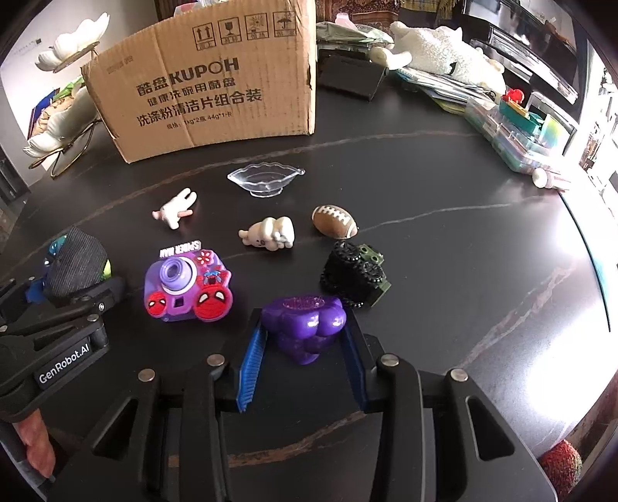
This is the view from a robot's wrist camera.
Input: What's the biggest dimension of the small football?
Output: 3.2 centimeters.
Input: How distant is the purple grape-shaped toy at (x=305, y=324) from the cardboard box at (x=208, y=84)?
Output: 21.1 centimeters.
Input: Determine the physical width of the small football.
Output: 2.1 centimeters.
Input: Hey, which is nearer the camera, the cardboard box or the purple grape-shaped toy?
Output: The purple grape-shaped toy.
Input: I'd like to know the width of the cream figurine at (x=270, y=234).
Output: 2.1 centimeters.
